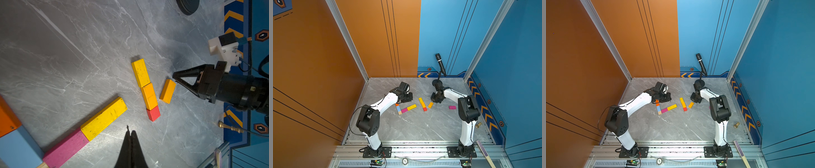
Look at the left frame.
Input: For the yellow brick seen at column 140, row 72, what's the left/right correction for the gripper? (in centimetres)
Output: 2.0 cm to the right.
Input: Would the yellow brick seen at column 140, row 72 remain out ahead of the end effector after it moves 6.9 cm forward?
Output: Yes.
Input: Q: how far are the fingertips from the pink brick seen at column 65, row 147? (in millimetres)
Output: 136 mm.
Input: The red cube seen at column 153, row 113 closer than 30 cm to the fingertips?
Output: Yes.
